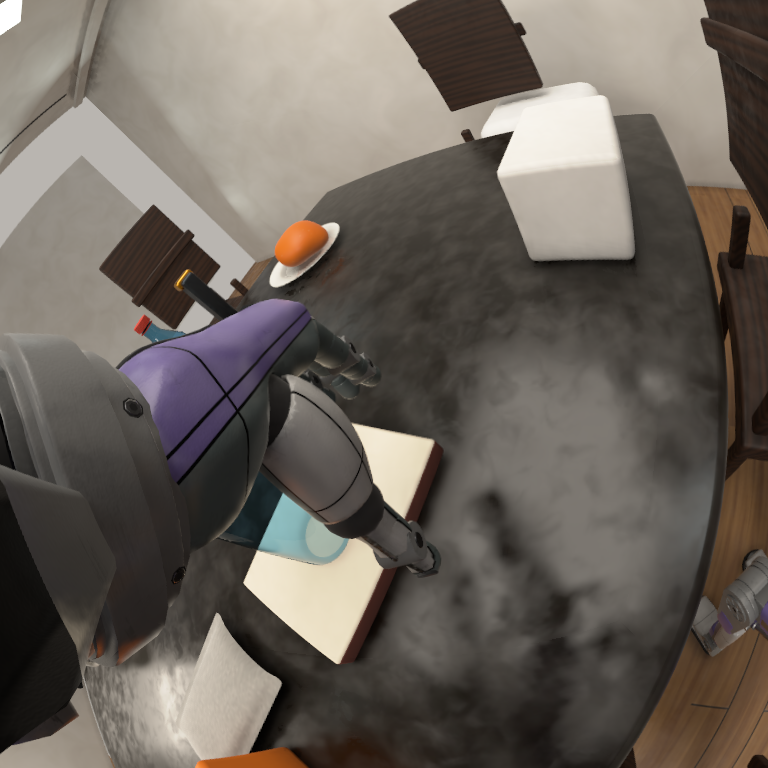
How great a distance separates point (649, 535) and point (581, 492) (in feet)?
0.21

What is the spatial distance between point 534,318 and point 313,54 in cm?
214.3

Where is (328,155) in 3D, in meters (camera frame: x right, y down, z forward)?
(-0.387, -1.595, 2.061)

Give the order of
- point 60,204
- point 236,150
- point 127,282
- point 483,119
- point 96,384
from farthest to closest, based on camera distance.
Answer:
point 60,204 > point 236,150 > point 483,119 > point 127,282 > point 96,384

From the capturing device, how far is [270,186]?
254.8 centimetres

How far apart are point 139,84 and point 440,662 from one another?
12.442ft

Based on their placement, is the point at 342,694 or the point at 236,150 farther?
the point at 236,150

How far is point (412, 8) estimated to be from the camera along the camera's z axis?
671 mm

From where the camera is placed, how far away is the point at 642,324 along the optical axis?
262mm

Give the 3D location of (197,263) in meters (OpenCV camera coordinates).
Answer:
(-0.852, -0.551, 1.377)

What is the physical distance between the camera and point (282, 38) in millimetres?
1252

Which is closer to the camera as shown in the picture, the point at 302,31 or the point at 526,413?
the point at 526,413

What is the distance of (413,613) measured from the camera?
246 millimetres

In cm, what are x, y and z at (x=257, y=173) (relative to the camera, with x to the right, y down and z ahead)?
(-106.5, -177.2, 244.2)

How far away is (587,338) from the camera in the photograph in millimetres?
291

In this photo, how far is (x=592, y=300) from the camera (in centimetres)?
30.7

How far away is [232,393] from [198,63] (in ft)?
9.69

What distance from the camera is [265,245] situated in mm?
3428

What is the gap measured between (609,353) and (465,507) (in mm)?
189

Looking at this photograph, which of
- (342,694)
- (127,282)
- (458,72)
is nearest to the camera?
(342,694)

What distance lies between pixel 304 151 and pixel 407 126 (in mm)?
849

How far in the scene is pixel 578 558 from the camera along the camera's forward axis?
20.4 centimetres

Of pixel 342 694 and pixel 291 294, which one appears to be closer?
pixel 342 694
